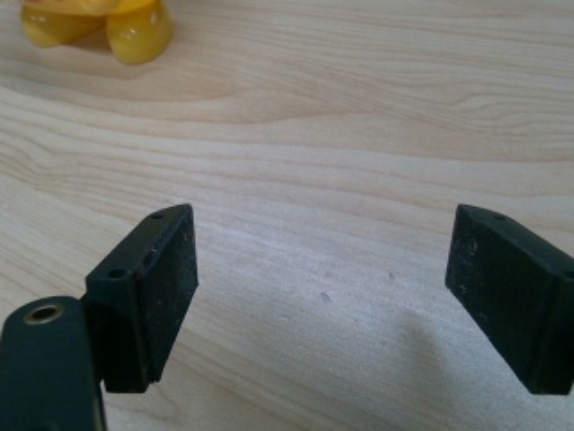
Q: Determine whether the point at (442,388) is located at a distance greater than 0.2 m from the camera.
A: No.
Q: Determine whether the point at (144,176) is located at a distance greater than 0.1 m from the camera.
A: Yes.
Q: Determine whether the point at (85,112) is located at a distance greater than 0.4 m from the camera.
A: No.
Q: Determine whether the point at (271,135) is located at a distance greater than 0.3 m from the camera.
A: No.
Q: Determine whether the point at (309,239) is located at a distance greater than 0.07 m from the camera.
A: Yes.
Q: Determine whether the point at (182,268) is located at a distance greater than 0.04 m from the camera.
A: Yes.
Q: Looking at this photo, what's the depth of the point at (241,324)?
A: 0.122 m.
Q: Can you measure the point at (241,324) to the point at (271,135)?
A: 0.082 m.
